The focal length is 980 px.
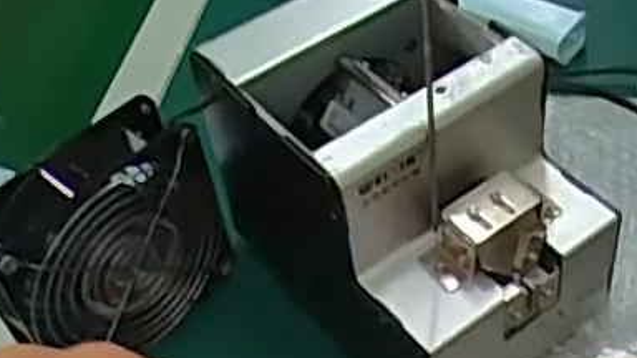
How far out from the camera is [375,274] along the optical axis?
449 mm

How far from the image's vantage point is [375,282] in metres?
0.448

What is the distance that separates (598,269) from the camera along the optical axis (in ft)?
1.559

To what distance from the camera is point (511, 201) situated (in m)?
0.444

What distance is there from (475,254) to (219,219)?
162 mm

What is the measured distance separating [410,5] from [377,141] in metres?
0.103

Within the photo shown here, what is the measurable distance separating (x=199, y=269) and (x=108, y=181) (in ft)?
0.308

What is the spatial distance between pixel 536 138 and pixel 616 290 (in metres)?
0.099

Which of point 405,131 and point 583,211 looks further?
point 583,211

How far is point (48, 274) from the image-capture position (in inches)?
18.45

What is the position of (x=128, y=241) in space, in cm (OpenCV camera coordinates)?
(-9.4, 3.1, 50.4)

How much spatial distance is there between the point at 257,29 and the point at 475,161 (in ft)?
0.422

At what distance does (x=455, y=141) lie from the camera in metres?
0.446

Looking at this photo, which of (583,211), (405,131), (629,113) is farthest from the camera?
(629,113)

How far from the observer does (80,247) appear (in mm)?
480

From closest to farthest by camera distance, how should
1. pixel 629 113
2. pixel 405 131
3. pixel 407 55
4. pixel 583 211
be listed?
pixel 405 131, pixel 583 211, pixel 407 55, pixel 629 113

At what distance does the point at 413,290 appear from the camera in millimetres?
447

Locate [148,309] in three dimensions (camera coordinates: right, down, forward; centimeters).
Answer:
(-8.9, 6.9, 53.0)

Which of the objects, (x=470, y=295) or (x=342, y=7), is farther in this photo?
(x=342, y=7)

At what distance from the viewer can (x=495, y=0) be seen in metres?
0.688

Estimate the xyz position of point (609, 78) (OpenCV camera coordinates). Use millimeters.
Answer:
(191, -66, 631)

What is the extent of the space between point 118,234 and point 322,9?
0.498 ft

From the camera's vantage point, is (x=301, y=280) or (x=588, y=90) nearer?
(x=301, y=280)
